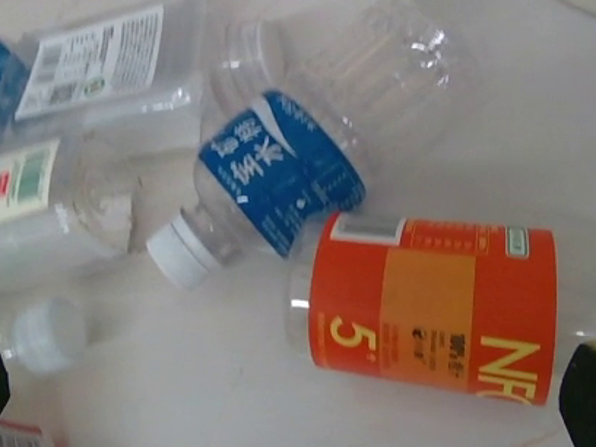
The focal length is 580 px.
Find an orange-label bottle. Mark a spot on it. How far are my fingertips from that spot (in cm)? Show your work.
Where the fingertips would meet: pixel (283, 366), depth ≈ 9.4 cm
Orange-label bottle: pixel (428, 303), depth ≈ 17.8 cm
Ahead = object depth − fingertip depth = 17.8 − 9.4 = 8.4 cm
Right of the fingertips ≈ 4.6 cm
Down from the fingertips ≈ 1.1 cm
Straight-line distance = √(ahead² + right² + down²) = √(8.4² + 4.6² + 1.1²) = 9.6 cm
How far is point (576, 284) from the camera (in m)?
0.220
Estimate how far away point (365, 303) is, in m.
0.184
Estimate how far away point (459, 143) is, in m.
0.268
